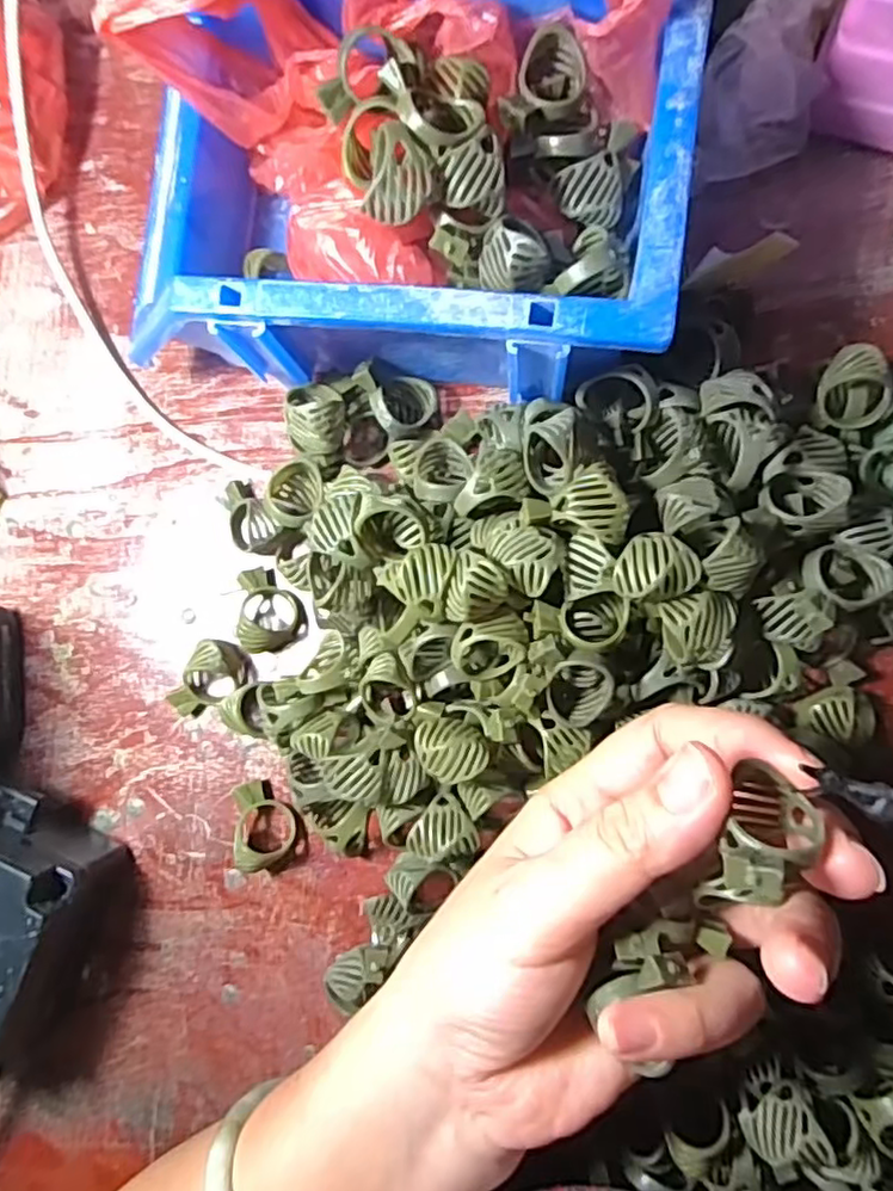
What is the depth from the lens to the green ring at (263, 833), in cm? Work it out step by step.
Edges: (268, 780), (268, 873)
Actual span parallel to the image plane ≈ 3.4 cm
Span in pixels = 873 - 780 = 93 px
Focal length ≈ 740 px
Depth = focal length * actual span / span in pixels = 740 * 3.4 / 93 = 27.1 cm
